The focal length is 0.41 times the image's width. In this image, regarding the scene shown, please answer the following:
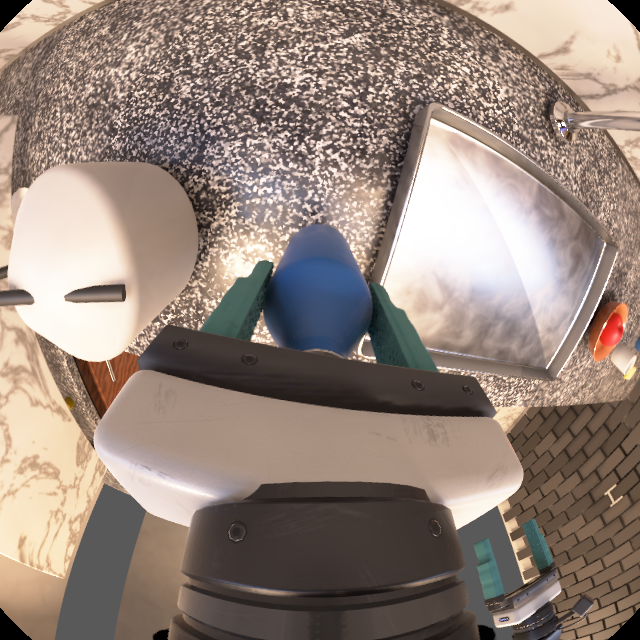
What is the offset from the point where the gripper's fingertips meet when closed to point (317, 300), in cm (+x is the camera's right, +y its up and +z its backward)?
(-0.1, -1.4, 5.8)

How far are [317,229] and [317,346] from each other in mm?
157

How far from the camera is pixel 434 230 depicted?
1.105 ft

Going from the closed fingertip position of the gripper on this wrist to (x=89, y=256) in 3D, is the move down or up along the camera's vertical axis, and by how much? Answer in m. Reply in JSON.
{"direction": "up", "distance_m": 0.030}

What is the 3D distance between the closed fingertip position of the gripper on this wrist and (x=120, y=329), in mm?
199

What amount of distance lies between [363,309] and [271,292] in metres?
0.053

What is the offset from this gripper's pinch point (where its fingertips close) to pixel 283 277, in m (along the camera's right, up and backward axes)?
(-0.020, 0.000, 0.042)

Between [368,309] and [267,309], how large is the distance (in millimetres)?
58

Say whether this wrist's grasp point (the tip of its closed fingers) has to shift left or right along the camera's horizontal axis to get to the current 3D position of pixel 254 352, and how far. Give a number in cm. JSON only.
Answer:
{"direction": "left", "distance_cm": 1.8}

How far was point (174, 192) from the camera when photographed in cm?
25.9

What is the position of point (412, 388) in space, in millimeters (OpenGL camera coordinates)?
(28, -20, -72)

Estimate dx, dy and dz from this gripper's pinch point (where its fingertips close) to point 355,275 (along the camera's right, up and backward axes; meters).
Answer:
(0.021, 0.002, 0.038)

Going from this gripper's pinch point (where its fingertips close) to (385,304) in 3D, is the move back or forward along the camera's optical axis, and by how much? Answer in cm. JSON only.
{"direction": "back", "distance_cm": 3.2}

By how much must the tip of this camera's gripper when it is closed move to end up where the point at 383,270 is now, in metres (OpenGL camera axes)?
(0.083, 0.040, -0.142)

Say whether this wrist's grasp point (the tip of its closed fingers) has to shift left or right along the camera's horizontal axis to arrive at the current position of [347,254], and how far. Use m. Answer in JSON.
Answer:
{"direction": "right", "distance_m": 0.020}

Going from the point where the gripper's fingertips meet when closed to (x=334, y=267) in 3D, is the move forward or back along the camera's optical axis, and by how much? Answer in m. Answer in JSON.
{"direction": "back", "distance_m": 0.043}

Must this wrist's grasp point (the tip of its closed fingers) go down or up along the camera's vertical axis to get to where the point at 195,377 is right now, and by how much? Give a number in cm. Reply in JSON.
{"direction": "down", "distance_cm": 3.8}

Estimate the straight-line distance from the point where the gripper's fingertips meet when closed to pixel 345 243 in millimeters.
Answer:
62

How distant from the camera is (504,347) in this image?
0.445 metres

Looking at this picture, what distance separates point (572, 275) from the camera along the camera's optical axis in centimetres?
36.3
